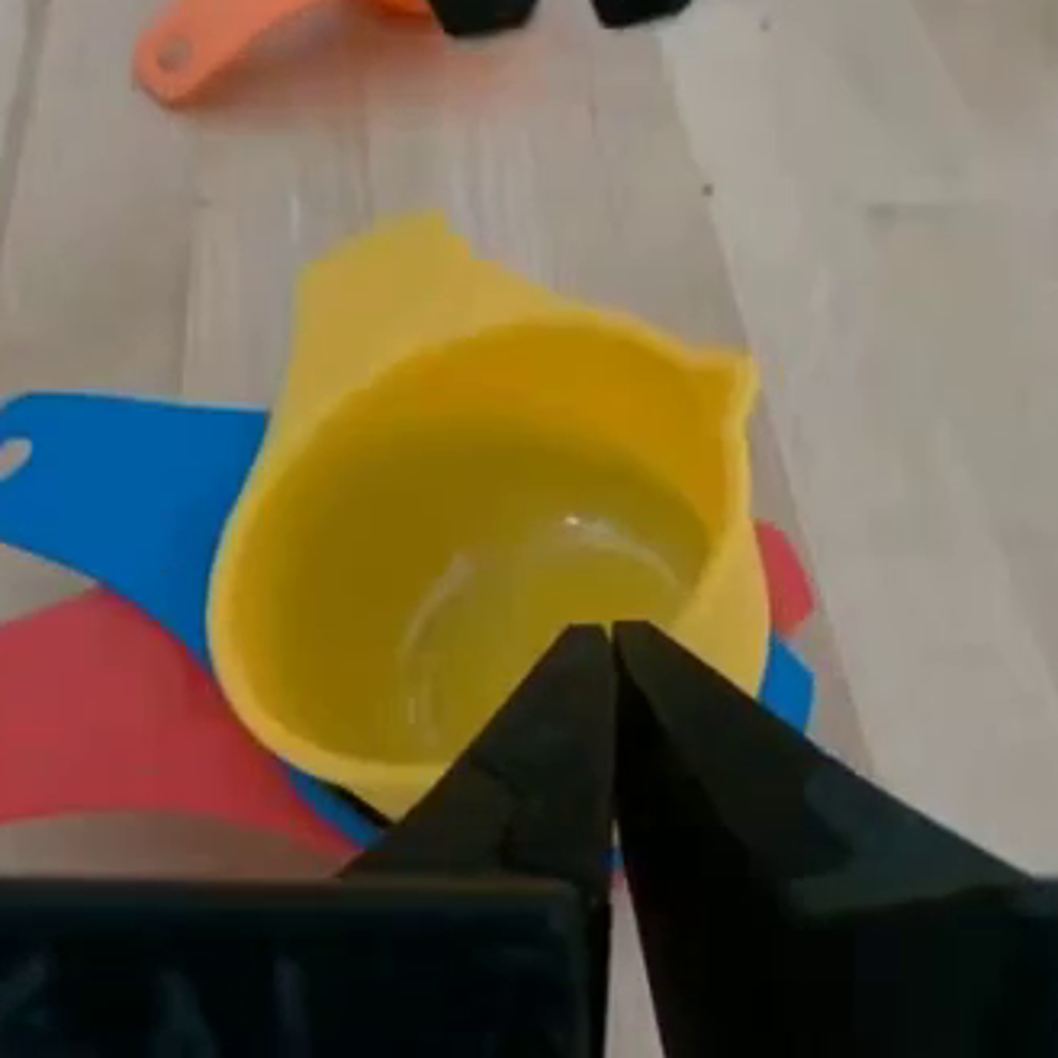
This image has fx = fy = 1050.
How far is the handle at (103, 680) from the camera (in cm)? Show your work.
Physical size ~ 3.2 cm
Edge pixels: (102, 808), (105, 593)
Size in the image = sqrt((105 - 102)**2 + (808 - 593)**2) = 215 px
Depth = focal length * physical size / size in the image = 1050 * 3.2 / 215 = 15.6 cm
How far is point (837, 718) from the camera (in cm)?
21.5
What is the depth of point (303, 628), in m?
0.15
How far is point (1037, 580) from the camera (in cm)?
23.7
